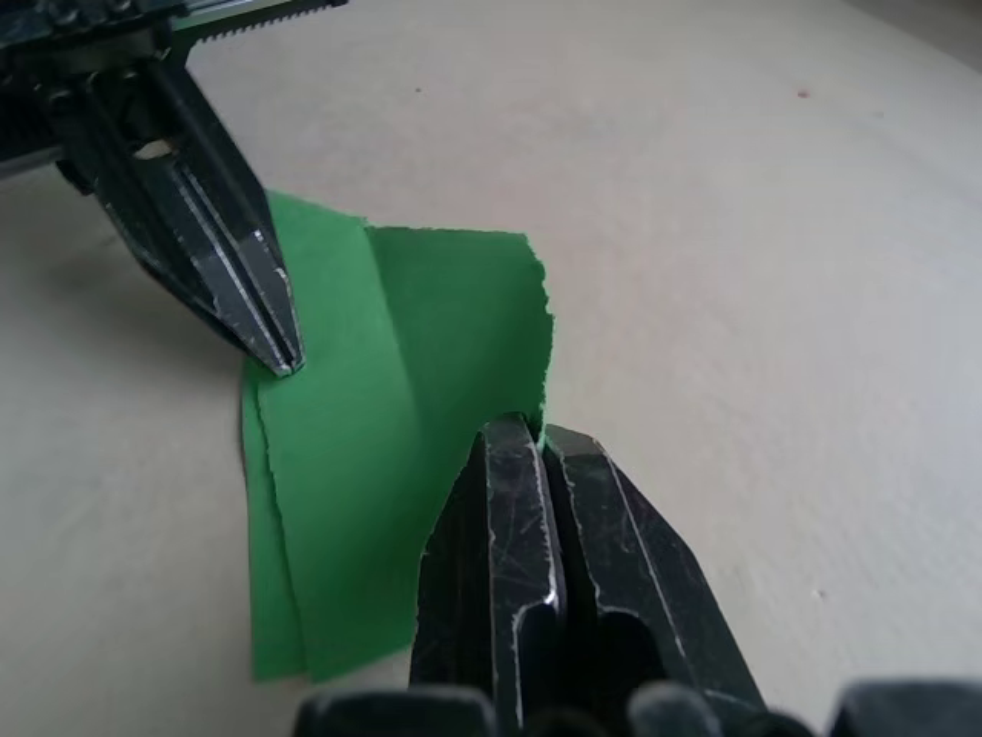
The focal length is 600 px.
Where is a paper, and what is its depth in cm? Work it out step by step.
Location: (427, 323)
Endpoints: (354, 666), (416, 230)
Size in pixels = √((416 - 354)² + (666 - 230)²) = 440 px
Actual size ≈ 10.4 cm
Distance = focal length × actual size / size in pixels = 600 × 10.4 / 440 = 14.2 cm
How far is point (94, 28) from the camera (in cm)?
11.9
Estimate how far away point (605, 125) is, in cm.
19.3
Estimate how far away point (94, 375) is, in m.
0.155
